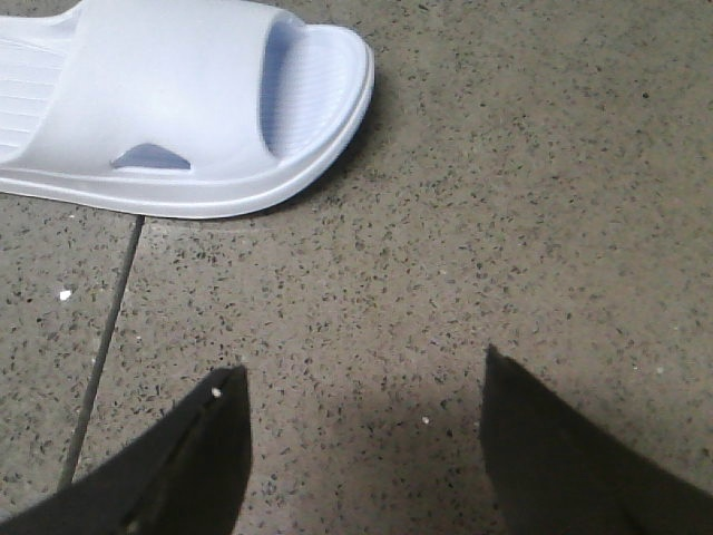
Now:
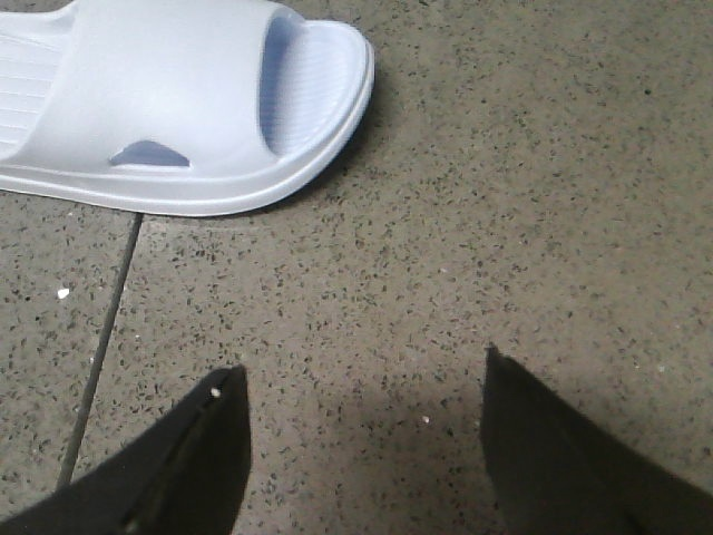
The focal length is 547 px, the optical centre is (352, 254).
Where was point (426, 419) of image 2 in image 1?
[425, 420]
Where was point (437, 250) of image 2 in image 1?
[436, 252]
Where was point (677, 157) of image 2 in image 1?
[675, 160]
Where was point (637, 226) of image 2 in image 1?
[636, 229]
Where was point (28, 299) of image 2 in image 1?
[30, 301]
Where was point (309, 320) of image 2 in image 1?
[309, 321]
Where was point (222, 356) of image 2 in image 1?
[223, 357]
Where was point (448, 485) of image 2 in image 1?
[448, 486]
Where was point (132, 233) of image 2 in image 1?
[133, 235]
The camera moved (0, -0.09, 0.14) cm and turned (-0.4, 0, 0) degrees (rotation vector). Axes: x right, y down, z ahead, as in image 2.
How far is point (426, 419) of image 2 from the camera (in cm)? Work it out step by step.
In image 1: (425, 420)
Lens distortion: small
Without the rotation = (425, 420) rotated by (0.4, 0, 0) degrees = (425, 416)
Shift in y = 416 - 419 = -3 px, too small to triangulate
Estimated depth ≈ 20.8 cm
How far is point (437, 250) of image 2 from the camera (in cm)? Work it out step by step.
In image 1: (436, 252)
Lens distortion: small
Without the rotation = (436, 252) rotated by (0.4, 0, 0) degrees = (436, 248)
Shift in y = 248 - 250 = -2 px, too small to triangulate
Estimated depth ≈ 23.9 cm
